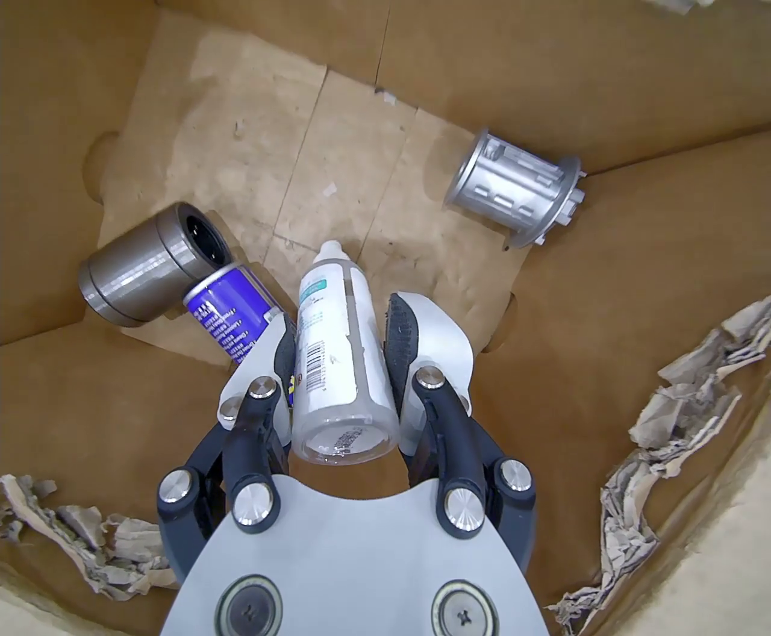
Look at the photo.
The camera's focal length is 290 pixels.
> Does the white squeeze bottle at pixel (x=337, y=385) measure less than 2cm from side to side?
no
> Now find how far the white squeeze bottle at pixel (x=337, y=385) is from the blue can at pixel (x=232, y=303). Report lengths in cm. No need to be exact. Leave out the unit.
10
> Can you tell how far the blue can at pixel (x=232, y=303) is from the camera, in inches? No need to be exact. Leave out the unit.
6
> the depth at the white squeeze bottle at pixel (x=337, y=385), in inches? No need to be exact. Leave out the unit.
4
